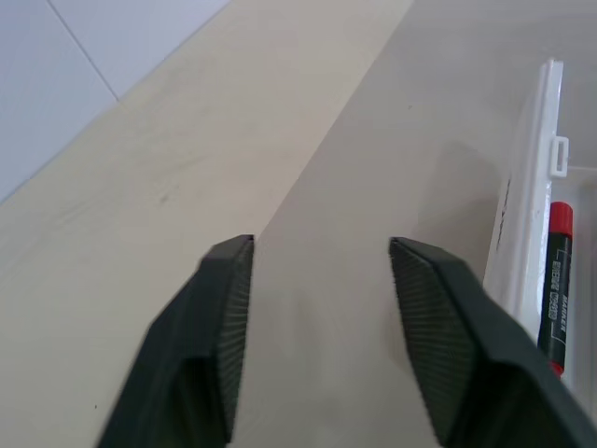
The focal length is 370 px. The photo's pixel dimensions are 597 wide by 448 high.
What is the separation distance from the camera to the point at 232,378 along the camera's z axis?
0.232 feet

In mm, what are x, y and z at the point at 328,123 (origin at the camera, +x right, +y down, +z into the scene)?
(33, -108, 392)

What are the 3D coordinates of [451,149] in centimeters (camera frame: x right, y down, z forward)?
(13.4, -6.6, 32.2)

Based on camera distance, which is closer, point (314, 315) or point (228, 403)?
point (228, 403)

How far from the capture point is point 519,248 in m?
0.143

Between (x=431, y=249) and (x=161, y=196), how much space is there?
338mm

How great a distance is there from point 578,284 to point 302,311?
0.172m

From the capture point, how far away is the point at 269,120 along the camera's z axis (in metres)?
0.419

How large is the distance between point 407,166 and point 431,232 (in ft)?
0.257

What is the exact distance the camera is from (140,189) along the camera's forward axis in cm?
39.4

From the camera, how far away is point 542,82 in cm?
20.0

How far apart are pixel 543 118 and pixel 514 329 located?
0.160m

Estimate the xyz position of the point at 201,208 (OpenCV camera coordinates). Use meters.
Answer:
(-0.092, -0.016, 0.354)

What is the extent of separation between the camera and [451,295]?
67mm

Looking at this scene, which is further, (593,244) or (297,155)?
(297,155)

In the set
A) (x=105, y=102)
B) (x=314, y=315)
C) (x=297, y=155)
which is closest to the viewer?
(x=314, y=315)

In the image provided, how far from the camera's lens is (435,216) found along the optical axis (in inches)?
11.04

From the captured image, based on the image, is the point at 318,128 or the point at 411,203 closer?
the point at 411,203

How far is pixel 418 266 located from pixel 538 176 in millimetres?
113

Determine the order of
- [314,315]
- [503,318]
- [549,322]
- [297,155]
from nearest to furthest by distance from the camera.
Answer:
[503,318] < [549,322] < [314,315] < [297,155]

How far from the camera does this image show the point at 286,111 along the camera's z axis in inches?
16.64

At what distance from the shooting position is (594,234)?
0.779 feet

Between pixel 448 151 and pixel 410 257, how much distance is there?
0.267 m
